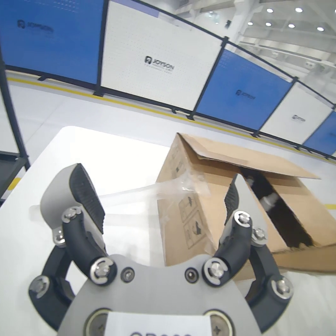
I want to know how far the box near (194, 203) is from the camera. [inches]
about 8.2in

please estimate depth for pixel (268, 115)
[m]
about 2.873m

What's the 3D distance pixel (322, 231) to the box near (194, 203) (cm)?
about 22.4cm

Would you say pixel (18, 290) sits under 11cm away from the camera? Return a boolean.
false

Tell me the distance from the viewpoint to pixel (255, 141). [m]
about 2.821m

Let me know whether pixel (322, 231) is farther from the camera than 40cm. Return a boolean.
false

